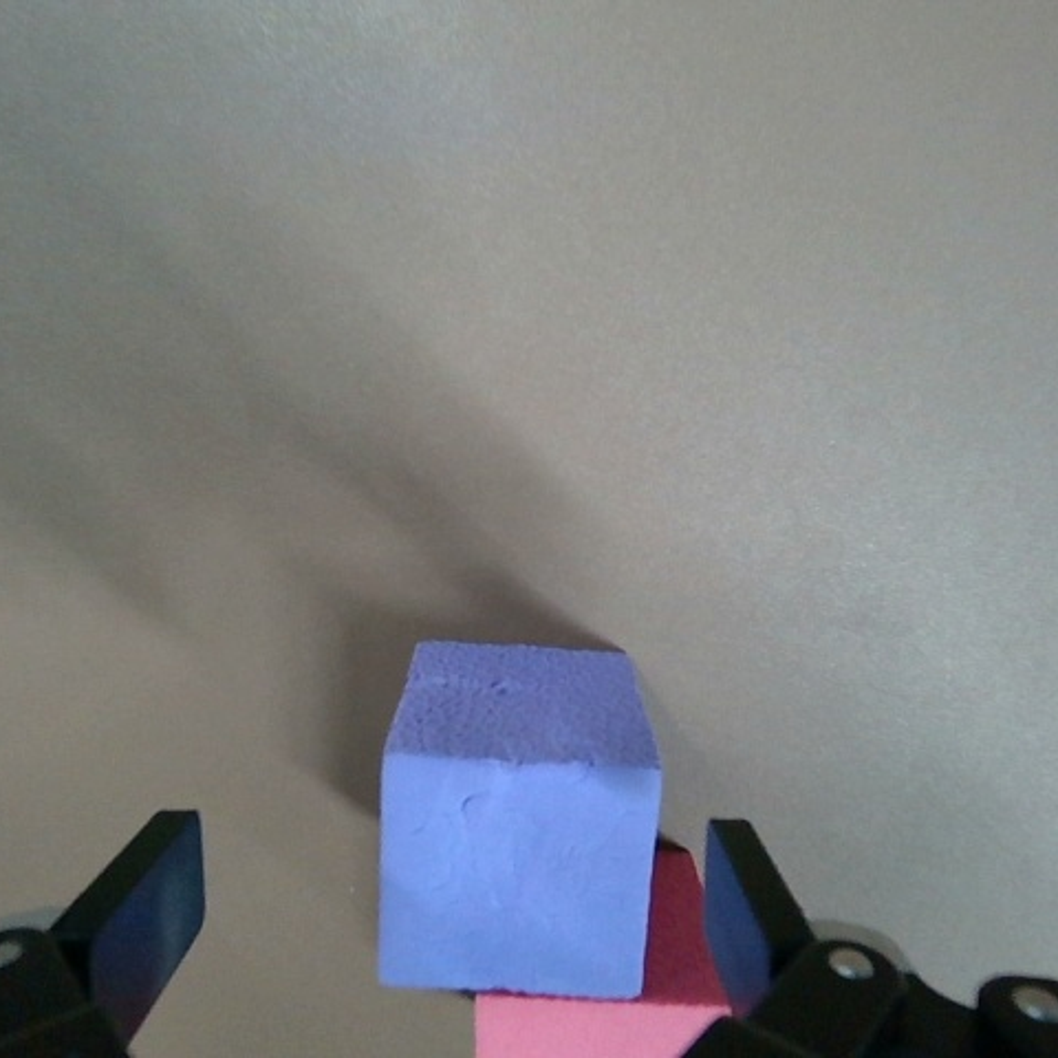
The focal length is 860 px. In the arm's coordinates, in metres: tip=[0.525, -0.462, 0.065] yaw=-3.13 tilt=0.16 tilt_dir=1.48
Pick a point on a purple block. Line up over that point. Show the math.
Purple block: pixel (514, 827)
Spot straight below the gripper: (460, 823)
Error right in the image ≈ 0.011 m
Error up in the image ≈ -0.001 m
Image right, in the arm's axes = (cos(yaw), sin(yaw)) = (cos(-3.13), sin(-3.13)) = (-1.000, -0.012)
Image up, in the arm's axes = (-sin(yaw), cos(yaw)) = (0.012, -1.000)
Move = error right · image right + error up · image up = 0.011 · (-1.000, -0.012) + (-0.001) · (0.012, -1.000) = (-0.011, 0.001) m
Goal = tip + move = (0.525, -0.462) + (-0.011, 0.001) = (0.514, -0.461) m
Length of the move = √((-0.011)² + 0.001²) = 0.011 m
Lined up before moving (within 0.02 m)? 0.011 < 0.02, so yes
